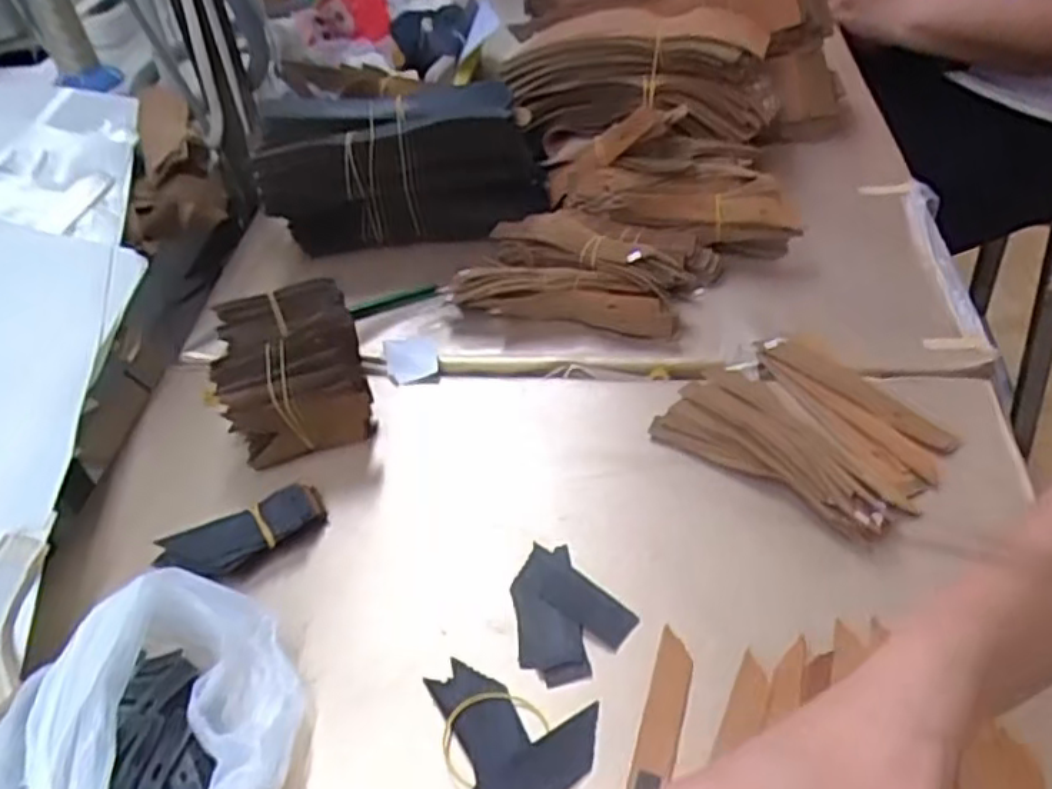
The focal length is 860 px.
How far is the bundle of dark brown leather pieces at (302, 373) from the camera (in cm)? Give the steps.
Edges: (264, 293), (307, 454)
True size ~ 10.2 cm
Size in pixels = sqrt((307 - 264)**2 + (454 - 293)**2) = 167 px
Distance from the camera = focal length * true size / size in pixels = 860 * 10.2 / 167 = 52.5 cm
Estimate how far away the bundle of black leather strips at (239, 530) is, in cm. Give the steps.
Edges: (153, 566), (320, 496)
True size ~ 9.8 cm
Size in pixels = sqrt((320 - 153)**2 + (566 - 496)**2) = 181 px
Distance from the camera = focal length * true size / size in pixels = 860 * 9.8 / 181 = 46.6 cm
